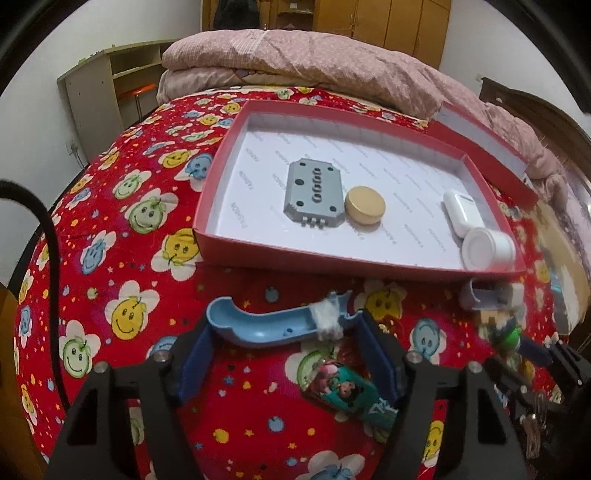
The tan disc at [365, 205] lies at a distance from the lighter at [347, 395] of about 12 cm.
Measured point to point, the grey plate at [314, 192] and the white case at [463, 212] are 14 cm apart.
The grey plate measures 4 cm across.
Measured from the camera, the farther of the red box and the white case is the white case.
Between the lighter and the folded pink quilt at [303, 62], the one more in the foreground is the lighter.
